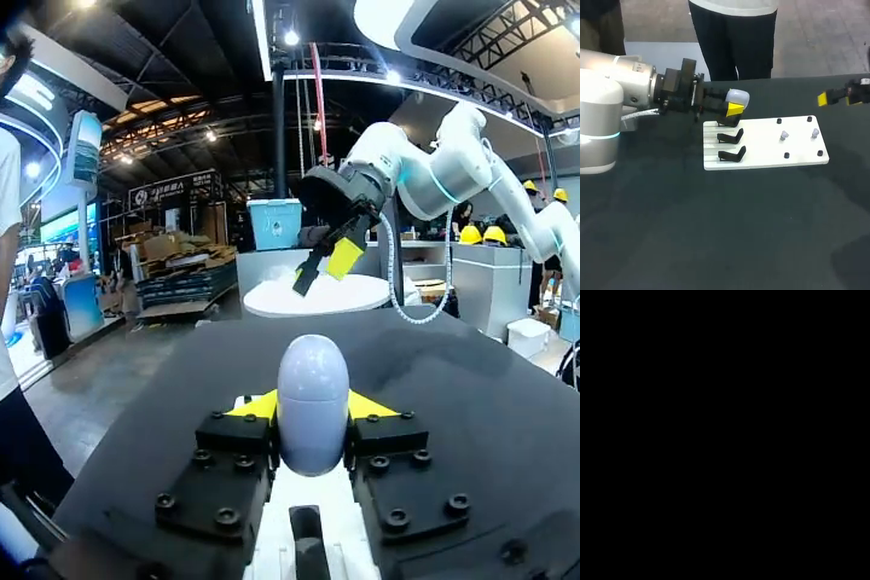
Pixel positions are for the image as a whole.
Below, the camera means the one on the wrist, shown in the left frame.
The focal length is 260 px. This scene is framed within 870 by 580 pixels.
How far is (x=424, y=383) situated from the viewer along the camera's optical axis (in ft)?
1.016

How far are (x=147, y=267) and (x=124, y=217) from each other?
3.279m

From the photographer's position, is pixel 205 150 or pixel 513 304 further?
pixel 205 150

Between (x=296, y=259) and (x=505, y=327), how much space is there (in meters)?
1.717

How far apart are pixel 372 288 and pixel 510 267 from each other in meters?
1.388

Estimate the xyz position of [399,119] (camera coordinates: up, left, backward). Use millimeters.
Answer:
(3968, -2404, -4477)

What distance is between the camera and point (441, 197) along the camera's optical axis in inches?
13.44

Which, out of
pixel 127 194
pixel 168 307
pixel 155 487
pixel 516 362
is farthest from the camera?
pixel 127 194

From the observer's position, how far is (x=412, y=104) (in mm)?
3869

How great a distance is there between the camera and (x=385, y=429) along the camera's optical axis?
0.069m

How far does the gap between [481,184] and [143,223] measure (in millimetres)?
6030

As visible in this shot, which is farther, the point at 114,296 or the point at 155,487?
the point at 114,296

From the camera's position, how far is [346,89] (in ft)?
12.258

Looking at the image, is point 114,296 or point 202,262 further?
point 114,296

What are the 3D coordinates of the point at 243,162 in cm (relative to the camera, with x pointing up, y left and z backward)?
(315.9, 120.4, -570.3)

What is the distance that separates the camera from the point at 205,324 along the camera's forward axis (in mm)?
665

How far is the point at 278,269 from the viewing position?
4.508 ft

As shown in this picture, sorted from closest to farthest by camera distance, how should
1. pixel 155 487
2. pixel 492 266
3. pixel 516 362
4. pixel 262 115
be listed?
pixel 155 487 → pixel 516 362 → pixel 492 266 → pixel 262 115

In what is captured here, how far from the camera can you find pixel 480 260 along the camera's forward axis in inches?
61.78

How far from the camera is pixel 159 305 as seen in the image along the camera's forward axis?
2.900 m

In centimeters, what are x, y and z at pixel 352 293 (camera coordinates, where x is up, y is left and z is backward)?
(-1.1, -23.8, -95.7)

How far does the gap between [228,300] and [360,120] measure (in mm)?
4913

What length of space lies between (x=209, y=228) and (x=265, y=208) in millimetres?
4001
